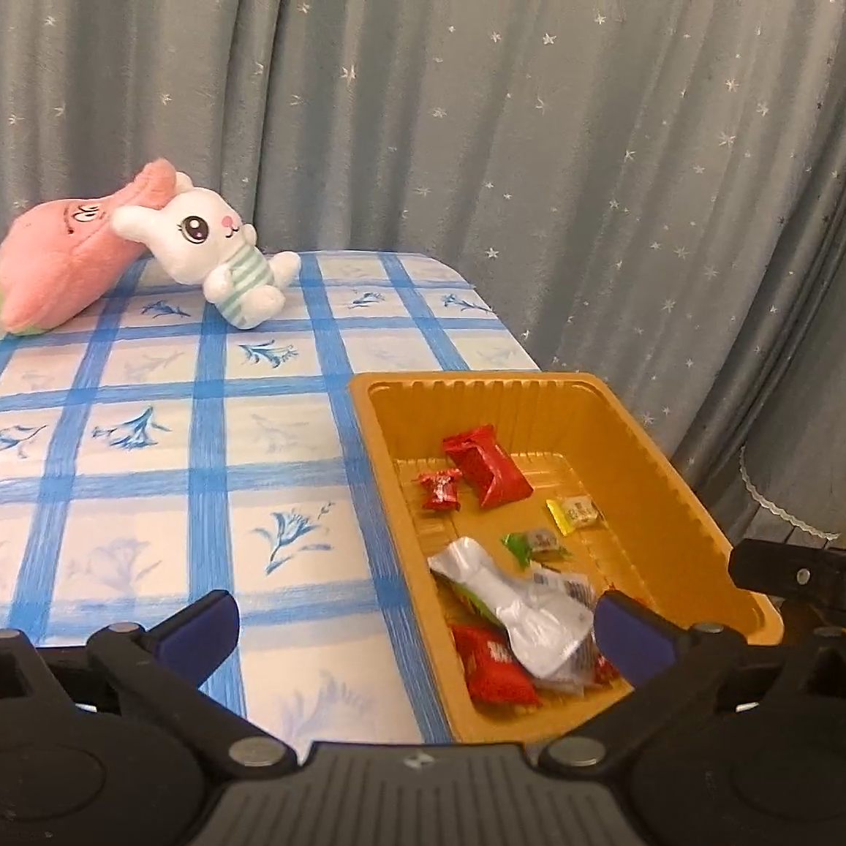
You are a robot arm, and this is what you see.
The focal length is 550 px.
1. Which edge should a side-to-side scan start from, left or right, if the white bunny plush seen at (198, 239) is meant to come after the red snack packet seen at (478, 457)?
right
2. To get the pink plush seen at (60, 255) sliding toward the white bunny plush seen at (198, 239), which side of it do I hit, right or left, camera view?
left
